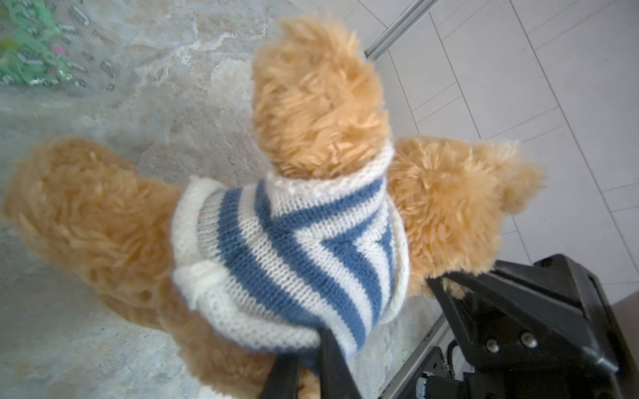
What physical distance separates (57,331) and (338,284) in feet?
0.684

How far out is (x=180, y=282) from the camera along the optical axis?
2.88 inches

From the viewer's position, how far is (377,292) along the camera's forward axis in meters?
0.088

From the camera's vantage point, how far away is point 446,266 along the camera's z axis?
116 mm

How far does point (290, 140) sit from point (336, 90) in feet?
0.067

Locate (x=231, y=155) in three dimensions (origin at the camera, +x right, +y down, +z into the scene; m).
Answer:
(-0.098, -0.067, 0.282)

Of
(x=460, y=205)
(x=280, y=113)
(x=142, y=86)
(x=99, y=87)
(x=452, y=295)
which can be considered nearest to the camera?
(x=280, y=113)

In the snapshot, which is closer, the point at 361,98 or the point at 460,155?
the point at 361,98

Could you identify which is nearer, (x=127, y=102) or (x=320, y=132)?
(x=320, y=132)

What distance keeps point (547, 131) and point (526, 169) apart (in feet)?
1.783

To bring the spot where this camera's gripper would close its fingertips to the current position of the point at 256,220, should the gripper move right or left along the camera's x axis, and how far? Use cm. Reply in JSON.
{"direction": "left", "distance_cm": 1.8}

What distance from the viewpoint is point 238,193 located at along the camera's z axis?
8.8 cm

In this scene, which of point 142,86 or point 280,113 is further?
point 142,86

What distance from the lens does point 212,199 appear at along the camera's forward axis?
87 mm

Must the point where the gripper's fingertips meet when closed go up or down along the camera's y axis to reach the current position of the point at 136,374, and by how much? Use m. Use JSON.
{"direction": "down", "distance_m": 0.067}

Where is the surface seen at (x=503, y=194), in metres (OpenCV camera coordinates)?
(0.102, -0.009, 0.117)

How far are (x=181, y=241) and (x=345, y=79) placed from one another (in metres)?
0.074

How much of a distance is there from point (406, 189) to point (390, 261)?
0.041 m

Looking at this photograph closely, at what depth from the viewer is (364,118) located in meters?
0.072

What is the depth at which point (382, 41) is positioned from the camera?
669 mm

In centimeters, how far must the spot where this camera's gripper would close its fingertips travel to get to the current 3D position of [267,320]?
2.9

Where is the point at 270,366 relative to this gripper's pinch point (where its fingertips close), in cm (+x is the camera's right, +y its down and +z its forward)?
(-1.2, -0.1, -1.6)

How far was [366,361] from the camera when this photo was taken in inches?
12.97

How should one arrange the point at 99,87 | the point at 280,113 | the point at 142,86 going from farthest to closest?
the point at 142,86 > the point at 99,87 > the point at 280,113

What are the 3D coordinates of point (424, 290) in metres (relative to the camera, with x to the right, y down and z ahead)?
(0.081, 0.051, 0.156)

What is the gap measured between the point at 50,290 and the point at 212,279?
177 millimetres

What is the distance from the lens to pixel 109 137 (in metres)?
0.206
